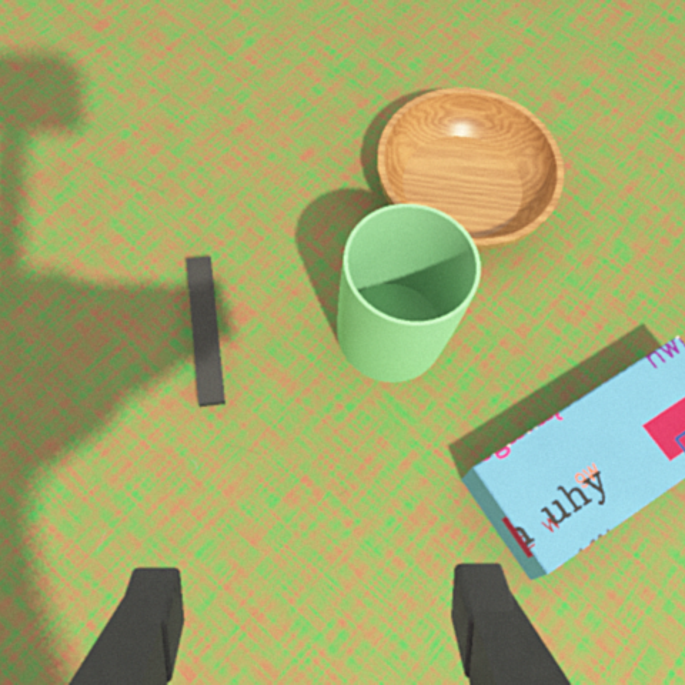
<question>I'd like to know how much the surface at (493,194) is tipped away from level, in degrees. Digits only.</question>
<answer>0</answer>
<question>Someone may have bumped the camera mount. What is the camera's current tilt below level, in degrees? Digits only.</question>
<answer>67</answer>
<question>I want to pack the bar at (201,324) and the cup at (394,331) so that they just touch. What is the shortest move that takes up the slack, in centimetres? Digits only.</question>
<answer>6.4</answer>
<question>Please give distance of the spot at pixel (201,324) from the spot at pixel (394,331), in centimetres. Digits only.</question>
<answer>11.9</answer>
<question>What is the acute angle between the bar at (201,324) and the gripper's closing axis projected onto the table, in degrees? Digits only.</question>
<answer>83</answer>
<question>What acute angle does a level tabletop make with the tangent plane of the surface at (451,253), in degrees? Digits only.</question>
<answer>89</answer>
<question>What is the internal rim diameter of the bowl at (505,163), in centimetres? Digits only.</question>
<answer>10.0</answer>
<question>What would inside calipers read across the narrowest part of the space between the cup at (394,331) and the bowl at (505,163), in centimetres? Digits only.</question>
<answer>2.1</answer>
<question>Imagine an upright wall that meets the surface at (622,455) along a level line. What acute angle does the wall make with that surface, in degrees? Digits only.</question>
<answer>90</answer>
